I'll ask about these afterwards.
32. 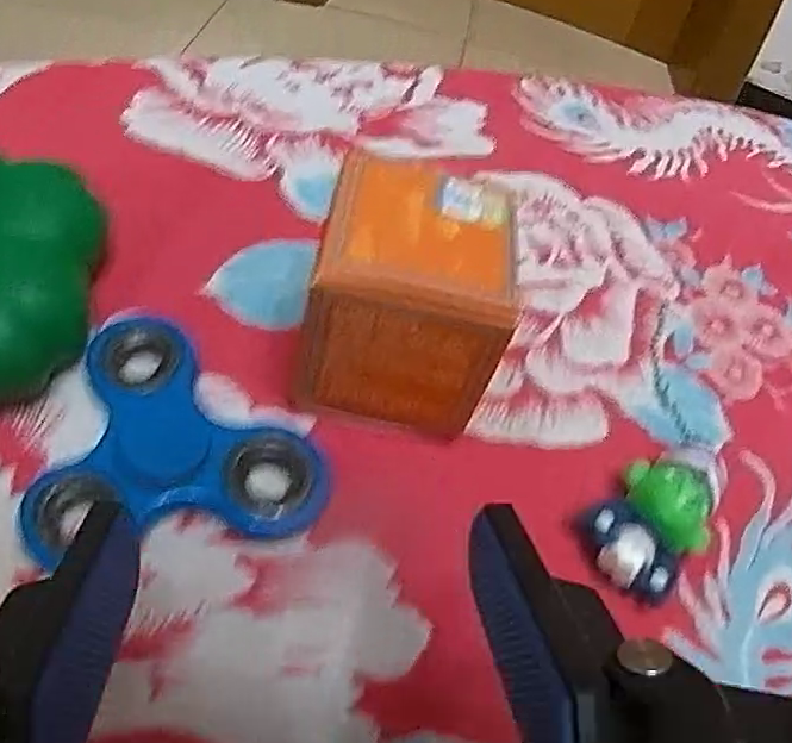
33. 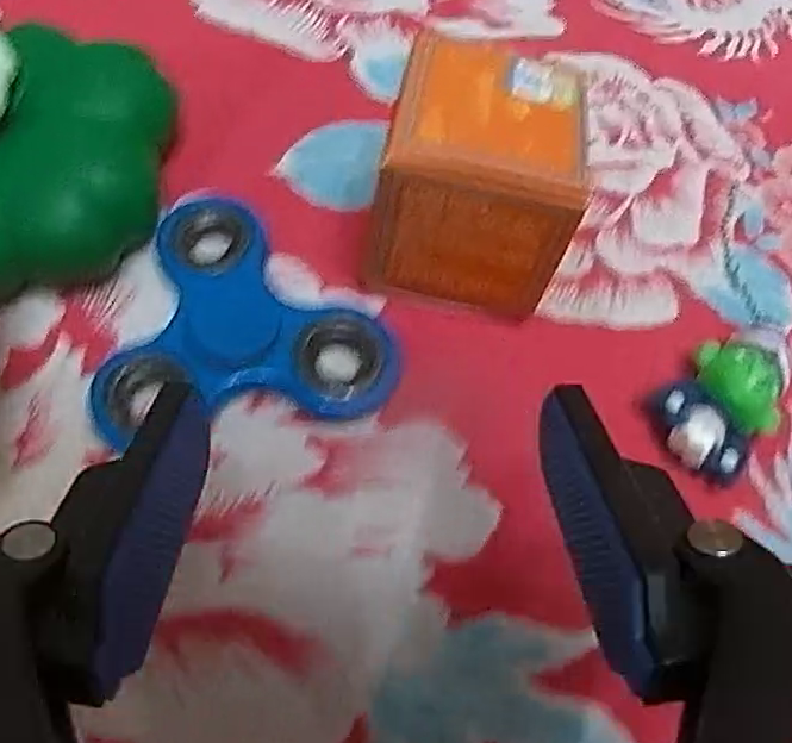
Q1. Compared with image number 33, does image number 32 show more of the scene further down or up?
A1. Up

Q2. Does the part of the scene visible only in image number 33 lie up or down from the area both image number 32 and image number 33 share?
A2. Down

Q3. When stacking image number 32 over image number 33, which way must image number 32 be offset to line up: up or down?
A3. Up

